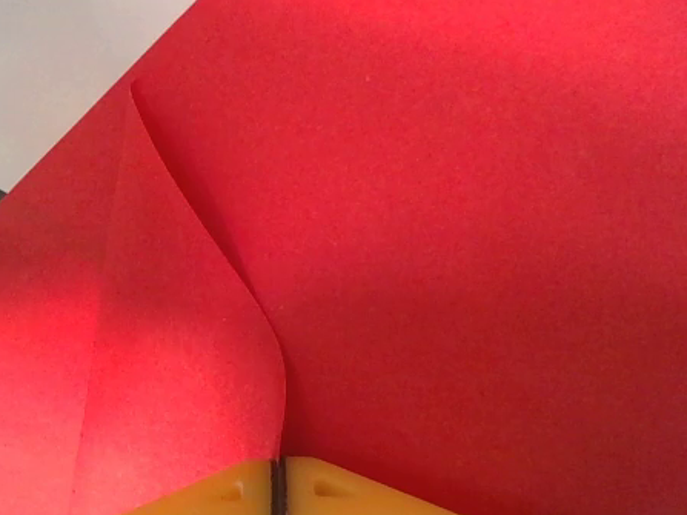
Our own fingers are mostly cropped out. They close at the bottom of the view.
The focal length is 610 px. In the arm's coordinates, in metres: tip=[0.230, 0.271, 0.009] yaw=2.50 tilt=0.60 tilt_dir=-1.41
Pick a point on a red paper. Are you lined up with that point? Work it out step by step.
Red paper: at (458, 122)
Going straight down, the gripper lands at: (288, 485)
Error right in the image ≈ 0.026 m
Error up in the image ≈ 0.053 m
Image right, in the arm's axes = (cos(yaw), sin(yaw)) = (cos(2.50), sin(2.50)) = (-0.801, 0.598)
Image up, in the arm's axes = (-sin(yaw), cos(yaw)) = (-0.598, -0.801)
Move = error right × image right + error up × image up = 0.026 × (-0.801, 0.598) + 0.053 × (-0.598, -0.801) = (-0.053, -0.027) m
New position = tip + move = (0.230, 0.271) + (-0.053, -0.027) = (0.177, 0.244) m
Length of the move = √((-0.053)² + (-0.027)²) = 0.059 m
Lined up (within 0.02 m)? 0.059 ≥ 0.02, so no
